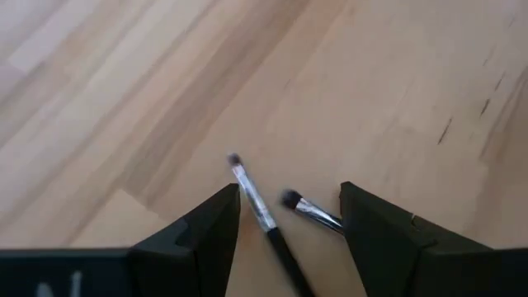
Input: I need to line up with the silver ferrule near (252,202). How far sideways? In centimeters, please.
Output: left 1.6cm
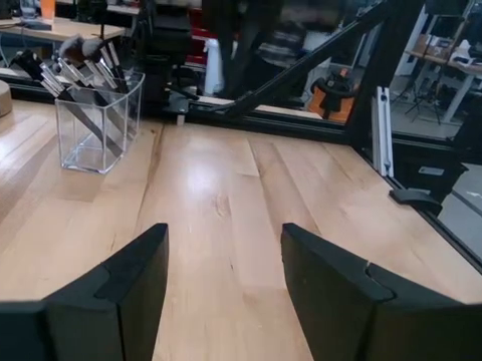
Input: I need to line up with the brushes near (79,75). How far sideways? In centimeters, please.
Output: left 14.5cm
